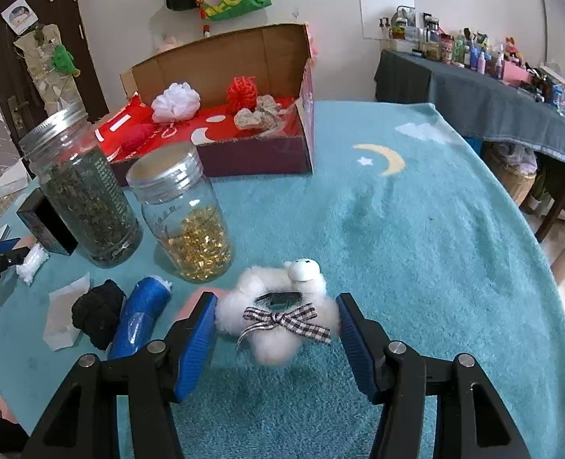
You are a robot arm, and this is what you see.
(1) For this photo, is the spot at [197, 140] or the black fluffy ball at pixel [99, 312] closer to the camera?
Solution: The black fluffy ball at pixel [99, 312] sits closer.
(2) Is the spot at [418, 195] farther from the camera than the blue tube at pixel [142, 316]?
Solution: Yes
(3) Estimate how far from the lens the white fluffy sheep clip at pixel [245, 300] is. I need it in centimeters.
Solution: It's 11.3 cm away.
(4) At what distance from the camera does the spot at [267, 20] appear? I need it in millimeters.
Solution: Depth: 948 mm.
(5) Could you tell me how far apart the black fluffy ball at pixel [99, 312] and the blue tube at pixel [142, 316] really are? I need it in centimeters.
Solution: Close to 2.7 cm.
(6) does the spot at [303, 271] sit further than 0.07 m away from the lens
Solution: Yes
